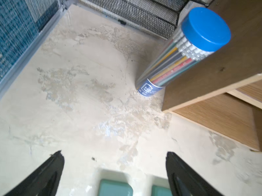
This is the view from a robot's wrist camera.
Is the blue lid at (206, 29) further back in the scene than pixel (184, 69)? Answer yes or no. No
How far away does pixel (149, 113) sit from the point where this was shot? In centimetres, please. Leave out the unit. 32.9
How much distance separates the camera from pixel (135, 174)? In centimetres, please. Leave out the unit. 26.4
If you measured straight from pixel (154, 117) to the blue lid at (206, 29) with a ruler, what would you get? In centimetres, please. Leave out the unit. 21.9
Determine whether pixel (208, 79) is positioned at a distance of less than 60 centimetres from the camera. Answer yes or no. Yes
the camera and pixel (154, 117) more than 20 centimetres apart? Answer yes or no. Yes
